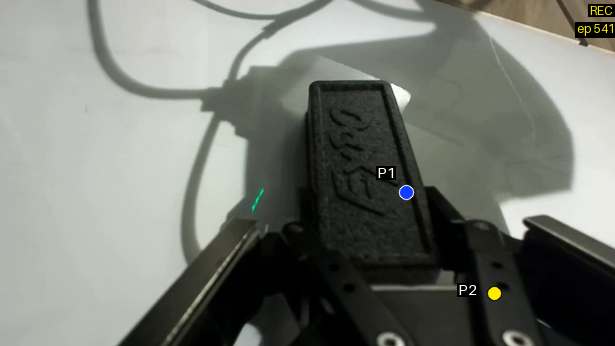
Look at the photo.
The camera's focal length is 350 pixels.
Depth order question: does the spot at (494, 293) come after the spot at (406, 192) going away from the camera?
No
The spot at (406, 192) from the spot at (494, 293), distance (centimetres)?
7.2
